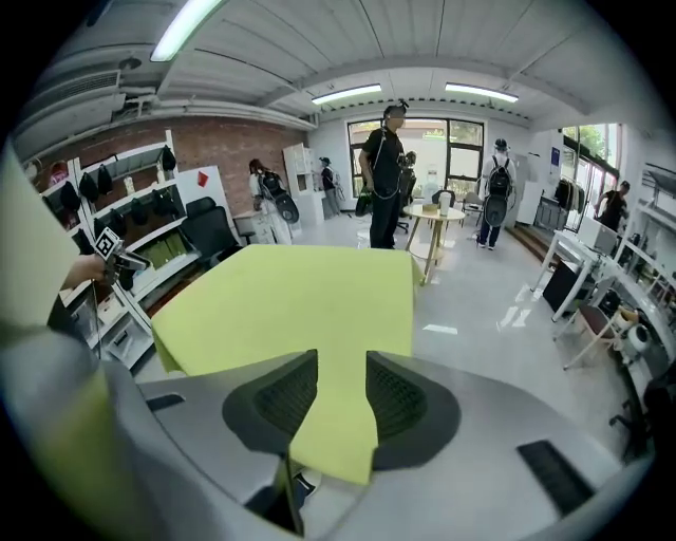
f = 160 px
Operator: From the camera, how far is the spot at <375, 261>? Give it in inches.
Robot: Roughly 27.9 in from the viewpoint.
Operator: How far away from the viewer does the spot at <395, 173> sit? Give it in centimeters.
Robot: That's 192.4 cm.
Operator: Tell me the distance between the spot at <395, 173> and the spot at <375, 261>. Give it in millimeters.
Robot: Around 1866 mm, point to point.
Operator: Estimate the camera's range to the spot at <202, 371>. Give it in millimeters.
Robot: 317 mm from the camera.
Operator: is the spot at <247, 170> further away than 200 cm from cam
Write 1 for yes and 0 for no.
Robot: 1
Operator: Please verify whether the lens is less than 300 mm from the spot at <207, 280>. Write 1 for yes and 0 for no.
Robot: 0
